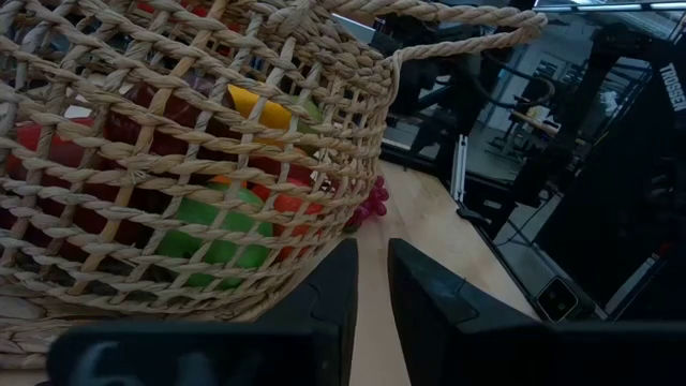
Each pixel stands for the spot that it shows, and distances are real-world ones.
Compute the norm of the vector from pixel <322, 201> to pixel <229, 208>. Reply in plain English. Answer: Between pixel <322, 201> and pixel <229, 208>, the distance is 6.7 cm.
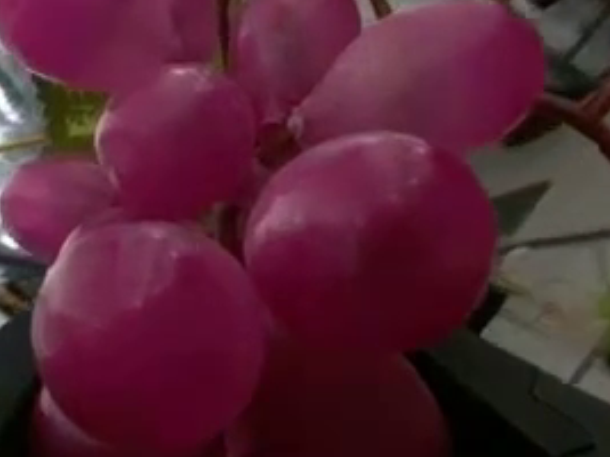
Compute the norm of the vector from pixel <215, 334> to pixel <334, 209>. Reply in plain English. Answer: Between pixel <215, 334> and pixel <334, 209>, the distance is 1.5 cm.
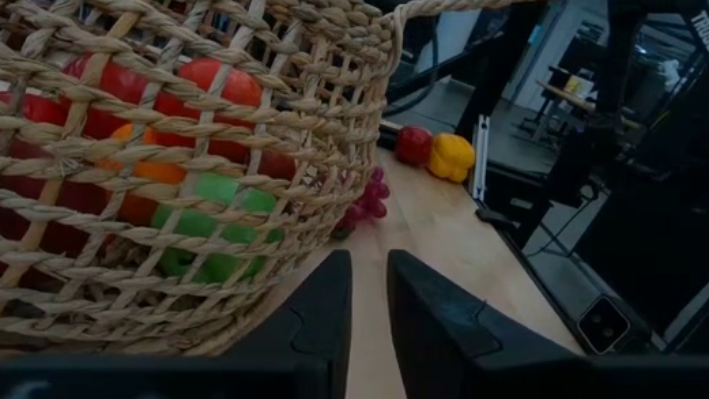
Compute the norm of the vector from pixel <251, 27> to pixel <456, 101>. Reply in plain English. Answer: Between pixel <251, 27> and pixel <456, 101>, the distance is 70.5 cm.
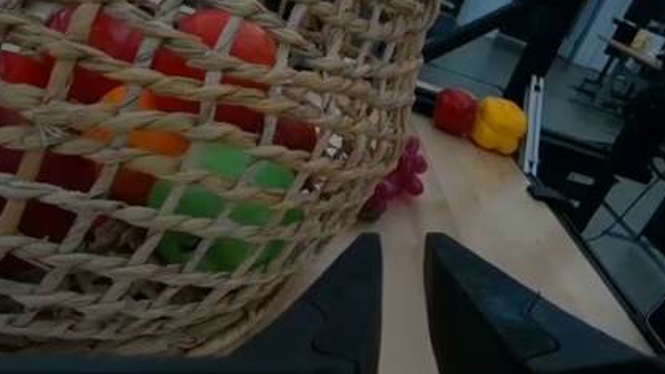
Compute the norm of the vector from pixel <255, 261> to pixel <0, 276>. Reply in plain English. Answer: Between pixel <255, 261> and pixel <0, 276>, the distance is 10.3 cm.
